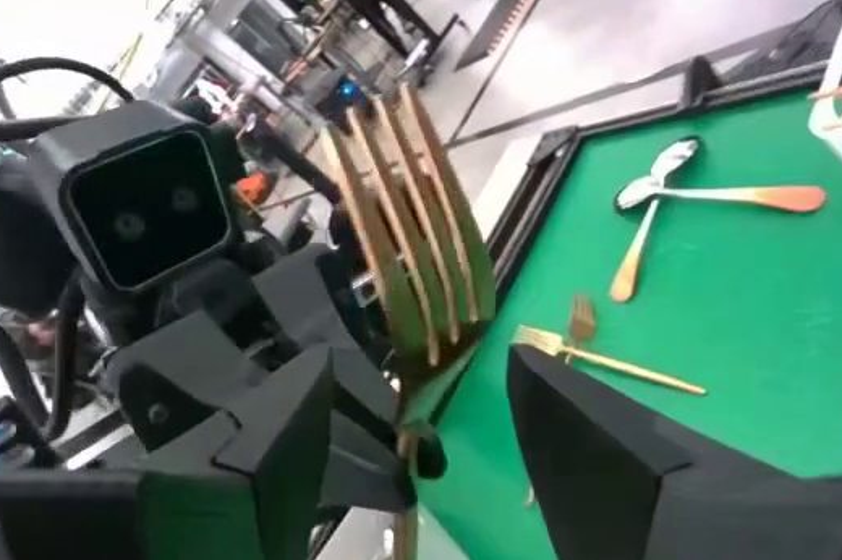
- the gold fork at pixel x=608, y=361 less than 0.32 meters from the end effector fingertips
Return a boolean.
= False
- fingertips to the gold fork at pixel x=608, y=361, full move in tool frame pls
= 0.197 meters right, 0.179 meters down, 0.315 meters forward
